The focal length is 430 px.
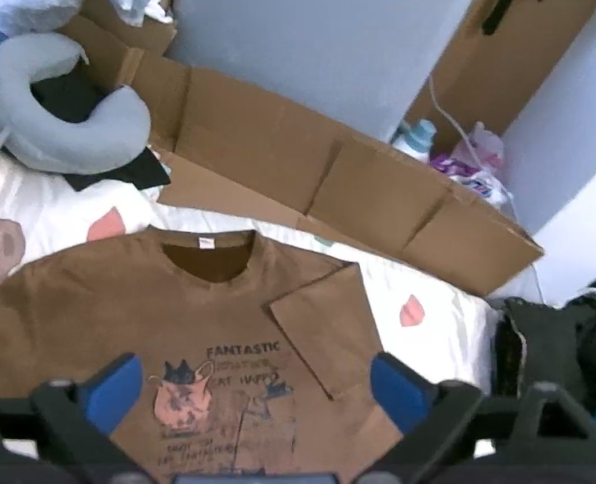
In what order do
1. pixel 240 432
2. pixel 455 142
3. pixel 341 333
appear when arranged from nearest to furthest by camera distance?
pixel 240 432 < pixel 341 333 < pixel 455 142

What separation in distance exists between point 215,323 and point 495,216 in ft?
1.69

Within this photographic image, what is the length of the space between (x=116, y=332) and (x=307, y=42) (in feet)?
1.69

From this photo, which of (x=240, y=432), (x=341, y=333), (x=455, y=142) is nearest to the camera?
(x=240, y=432)

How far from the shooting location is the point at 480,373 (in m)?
0.71

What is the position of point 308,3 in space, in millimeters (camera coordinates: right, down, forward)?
(24, -356, 563)

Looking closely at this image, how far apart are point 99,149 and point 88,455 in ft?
1.97

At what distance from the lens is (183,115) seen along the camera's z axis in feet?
2.40

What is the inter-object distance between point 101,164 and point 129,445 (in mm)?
404

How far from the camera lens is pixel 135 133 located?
0.63 m

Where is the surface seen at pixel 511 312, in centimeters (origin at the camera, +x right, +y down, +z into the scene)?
(41.6, 13.0, 73.7)

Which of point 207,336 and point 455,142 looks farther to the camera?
point 455,142

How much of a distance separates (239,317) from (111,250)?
213 millimetres

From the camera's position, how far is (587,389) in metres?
0.71

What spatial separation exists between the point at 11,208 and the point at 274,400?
473 millimetres

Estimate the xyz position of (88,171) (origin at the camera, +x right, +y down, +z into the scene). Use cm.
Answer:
(-31.2, -10.9, 57.7)

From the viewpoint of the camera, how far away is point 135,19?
54.2cm

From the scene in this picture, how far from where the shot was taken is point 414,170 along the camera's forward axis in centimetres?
67.6

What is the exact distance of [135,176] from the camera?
64.8 cm

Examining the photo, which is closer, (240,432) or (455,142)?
(240,432)

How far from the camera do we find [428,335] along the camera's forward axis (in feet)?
2.38

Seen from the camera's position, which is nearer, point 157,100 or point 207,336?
point 207,336

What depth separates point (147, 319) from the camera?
0.55m
